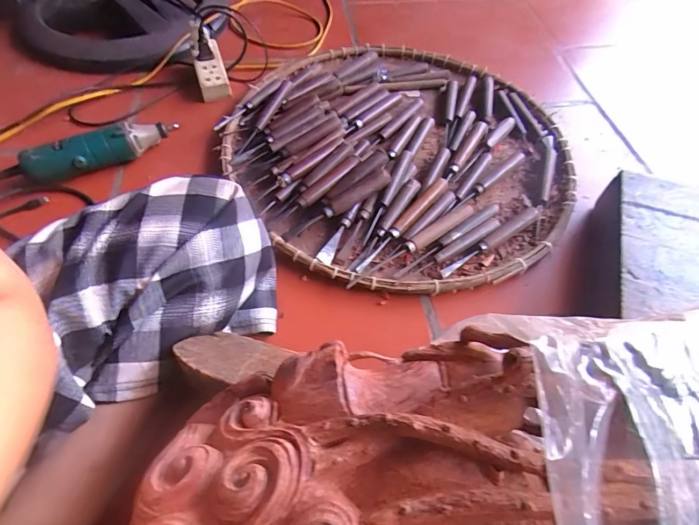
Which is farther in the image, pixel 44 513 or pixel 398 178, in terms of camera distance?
pixel 398 178

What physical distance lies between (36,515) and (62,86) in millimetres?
662

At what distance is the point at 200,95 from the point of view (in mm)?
677

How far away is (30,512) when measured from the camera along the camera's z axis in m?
0.31

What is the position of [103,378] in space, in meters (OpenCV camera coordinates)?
(-0.208, 0.098, 0.337)

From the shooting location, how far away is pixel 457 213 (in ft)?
1.77

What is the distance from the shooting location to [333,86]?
673 mm

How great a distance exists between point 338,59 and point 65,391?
675 millimetres

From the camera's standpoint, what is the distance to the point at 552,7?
902 millimetres

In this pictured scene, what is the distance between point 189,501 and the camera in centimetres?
20.0

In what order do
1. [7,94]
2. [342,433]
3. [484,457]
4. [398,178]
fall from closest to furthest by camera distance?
[484,457] < [342,433] < [398,178] < [7,94]

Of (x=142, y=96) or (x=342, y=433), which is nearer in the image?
(x=342, y=433)

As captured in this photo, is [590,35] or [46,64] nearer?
[46,64]

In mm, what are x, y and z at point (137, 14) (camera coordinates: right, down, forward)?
(-387, -454, 726)

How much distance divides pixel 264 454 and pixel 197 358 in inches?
5.72

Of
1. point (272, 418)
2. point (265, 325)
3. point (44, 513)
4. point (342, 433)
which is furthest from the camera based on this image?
point (265, 325)

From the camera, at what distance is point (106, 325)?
333 mm

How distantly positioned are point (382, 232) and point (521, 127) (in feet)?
1.04

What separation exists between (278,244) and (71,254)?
226 mm

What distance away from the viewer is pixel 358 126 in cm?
63.4

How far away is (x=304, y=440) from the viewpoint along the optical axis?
0.21 m

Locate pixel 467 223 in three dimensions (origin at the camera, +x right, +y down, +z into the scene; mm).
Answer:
(157, -52, 531)

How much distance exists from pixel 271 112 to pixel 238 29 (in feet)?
0.80
